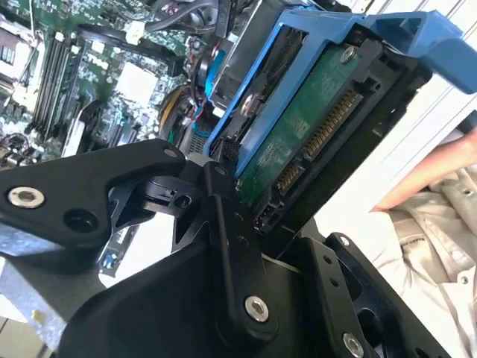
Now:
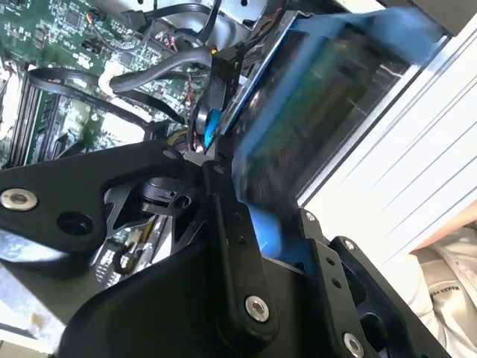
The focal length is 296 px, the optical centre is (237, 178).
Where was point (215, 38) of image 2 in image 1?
[211, 11]
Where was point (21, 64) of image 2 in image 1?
[49, 32]
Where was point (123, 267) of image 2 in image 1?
hidden
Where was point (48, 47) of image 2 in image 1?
[71, 18]
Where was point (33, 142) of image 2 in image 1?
[58, 100]
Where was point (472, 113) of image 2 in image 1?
hidden
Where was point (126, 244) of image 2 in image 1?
hidden
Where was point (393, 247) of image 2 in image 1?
[366, 199]
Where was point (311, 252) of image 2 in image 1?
on the gripper
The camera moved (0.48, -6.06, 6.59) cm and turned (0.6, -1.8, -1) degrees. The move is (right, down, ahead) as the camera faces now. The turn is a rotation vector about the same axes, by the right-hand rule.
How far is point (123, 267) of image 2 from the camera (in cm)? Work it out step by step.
Same point in image 1: hidden, so can't triangulate
Depth: about 39.3 cm
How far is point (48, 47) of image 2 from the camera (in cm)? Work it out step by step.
Same point in image 1: (71, 18)
Lens distortion: small
With the camera's turn undone = (71, 18) rotated by (-0.6, 1.8, 1) degrees = (87, 22)
Parallax in x = 87 - 48 = 39 px
Pixels from centre = 87 - 237 = -150 px
Depth = (focal length * move right - pixels from centre * move ahead) / parallax = (296 * 0.48 - (-150) * 6.59) / 39 = (142.08 - (-988.5)) / 39 = 1130.58 / 39 = 29.0 cm
